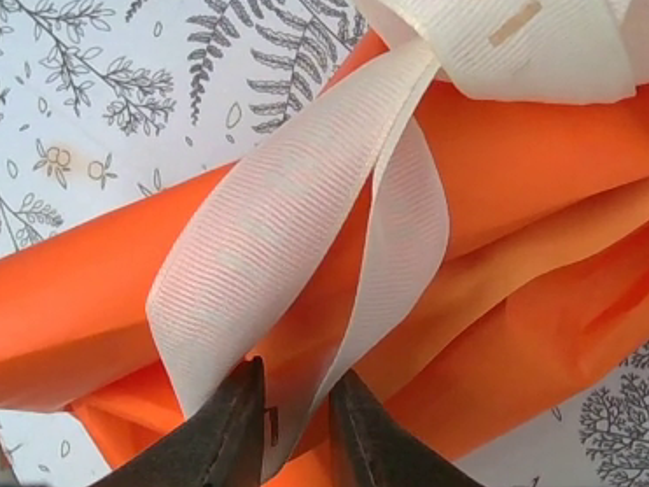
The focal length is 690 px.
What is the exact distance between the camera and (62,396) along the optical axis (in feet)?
0.47

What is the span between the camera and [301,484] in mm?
161

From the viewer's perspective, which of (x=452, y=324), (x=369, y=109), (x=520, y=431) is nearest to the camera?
(x=369, y=109)

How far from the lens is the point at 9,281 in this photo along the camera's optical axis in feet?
0.40

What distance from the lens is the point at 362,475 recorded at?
0.296 ft

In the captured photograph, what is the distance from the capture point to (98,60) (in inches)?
9.01

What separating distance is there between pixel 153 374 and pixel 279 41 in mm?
117

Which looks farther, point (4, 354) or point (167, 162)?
point (167, 162)

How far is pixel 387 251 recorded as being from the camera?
0.12 metres

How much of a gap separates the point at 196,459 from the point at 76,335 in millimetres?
42

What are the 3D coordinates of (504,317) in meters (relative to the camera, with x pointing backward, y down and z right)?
(-0.142, 0.015, 0.037)

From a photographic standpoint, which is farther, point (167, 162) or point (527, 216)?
point (167, 162)

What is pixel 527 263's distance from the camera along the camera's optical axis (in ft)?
0.44

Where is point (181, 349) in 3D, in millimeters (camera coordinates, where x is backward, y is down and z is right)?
(-118, 19, -25)

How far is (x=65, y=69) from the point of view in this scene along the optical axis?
231 mm

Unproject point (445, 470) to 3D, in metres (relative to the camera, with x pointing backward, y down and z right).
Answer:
(-0.087, 0.029, 0.016)

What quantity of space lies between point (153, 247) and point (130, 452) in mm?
70

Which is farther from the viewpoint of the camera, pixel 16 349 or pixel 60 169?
pixel 60 169

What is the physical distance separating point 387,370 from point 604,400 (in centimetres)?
7.9

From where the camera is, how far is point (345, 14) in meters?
0.22

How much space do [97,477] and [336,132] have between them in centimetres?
15.2

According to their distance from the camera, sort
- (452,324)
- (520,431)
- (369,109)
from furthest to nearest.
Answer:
(520,431) → (452,324) → (369,109)

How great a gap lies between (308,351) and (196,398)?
24 mm
